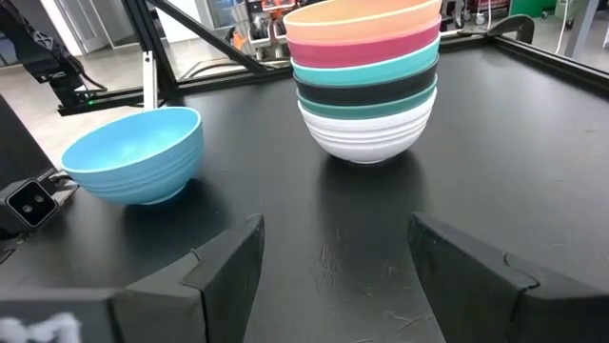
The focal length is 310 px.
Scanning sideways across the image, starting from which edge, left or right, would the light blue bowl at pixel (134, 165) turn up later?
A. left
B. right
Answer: B. right
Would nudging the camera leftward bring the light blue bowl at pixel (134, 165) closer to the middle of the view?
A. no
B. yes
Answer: B. yes
